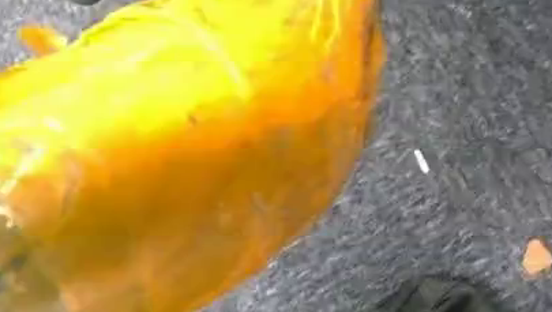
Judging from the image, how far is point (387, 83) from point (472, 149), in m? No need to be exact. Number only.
0.10

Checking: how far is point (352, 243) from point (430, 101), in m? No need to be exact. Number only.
0.16

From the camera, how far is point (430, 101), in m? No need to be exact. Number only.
0.61

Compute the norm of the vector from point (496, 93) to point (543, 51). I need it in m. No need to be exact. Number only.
0.05

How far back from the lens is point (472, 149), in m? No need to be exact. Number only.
0.59

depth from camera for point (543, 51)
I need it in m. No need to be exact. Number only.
0.57

